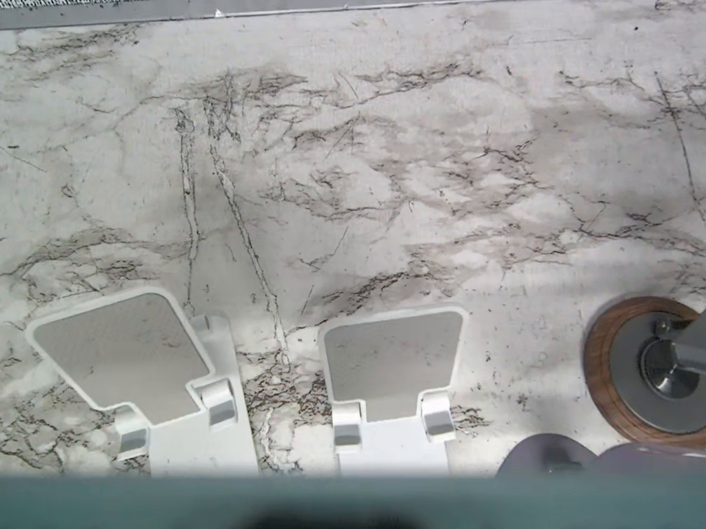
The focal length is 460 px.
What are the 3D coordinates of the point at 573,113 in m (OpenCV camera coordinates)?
(0.166, -0.107, 0.363)

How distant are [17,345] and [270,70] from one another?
0.875ft

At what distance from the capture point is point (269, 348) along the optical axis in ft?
1.00

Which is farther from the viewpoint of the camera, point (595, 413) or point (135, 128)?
point (135, 128)

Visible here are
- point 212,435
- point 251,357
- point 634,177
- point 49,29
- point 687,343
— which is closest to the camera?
point 687,343

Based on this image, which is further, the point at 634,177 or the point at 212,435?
the point at 634,177

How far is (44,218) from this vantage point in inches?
13.06

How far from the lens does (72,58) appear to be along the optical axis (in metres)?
0.38

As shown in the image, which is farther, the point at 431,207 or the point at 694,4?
the point at 694,4

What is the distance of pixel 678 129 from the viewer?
360 mm

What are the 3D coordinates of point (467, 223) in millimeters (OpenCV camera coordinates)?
(81, -27, 335)

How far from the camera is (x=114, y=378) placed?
212mm

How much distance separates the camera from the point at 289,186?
342 mm

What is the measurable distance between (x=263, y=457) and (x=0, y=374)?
0.619ft

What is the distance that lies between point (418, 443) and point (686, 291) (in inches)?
8.11

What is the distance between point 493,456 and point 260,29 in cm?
35.1

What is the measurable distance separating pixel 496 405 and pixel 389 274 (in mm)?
104

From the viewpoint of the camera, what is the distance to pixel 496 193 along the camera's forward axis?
0.34 meters

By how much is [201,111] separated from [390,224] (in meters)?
0.17

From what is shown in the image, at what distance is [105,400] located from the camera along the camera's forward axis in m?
0.22

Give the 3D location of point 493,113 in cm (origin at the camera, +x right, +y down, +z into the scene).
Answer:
(10.7, -10.7, 36.3)

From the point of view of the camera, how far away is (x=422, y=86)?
370 mm

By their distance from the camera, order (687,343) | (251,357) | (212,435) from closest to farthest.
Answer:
(687,343)
(212,435)
(251,357)
